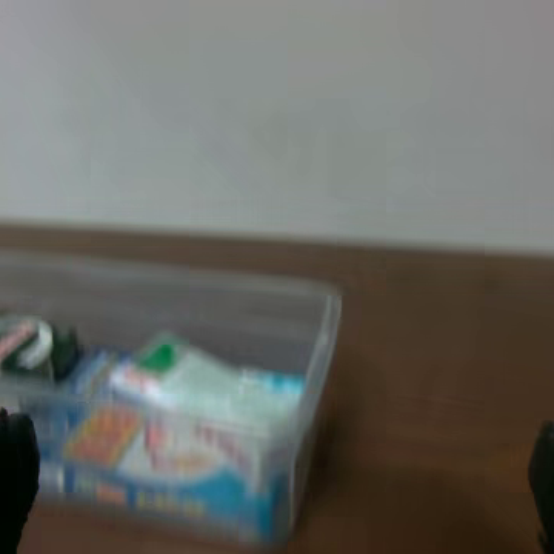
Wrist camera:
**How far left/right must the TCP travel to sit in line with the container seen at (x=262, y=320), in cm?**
1.5 centimeters left

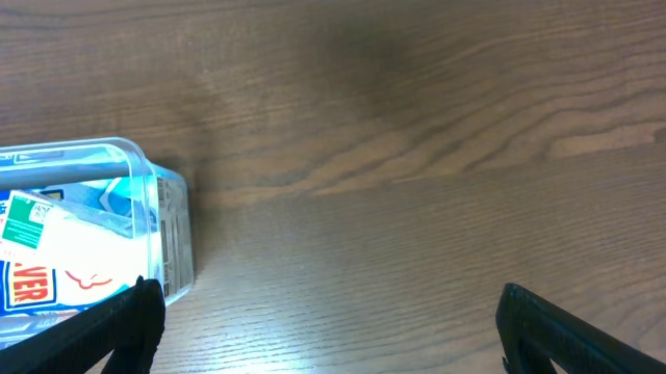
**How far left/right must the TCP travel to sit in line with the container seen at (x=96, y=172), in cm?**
19.1 centimeters left

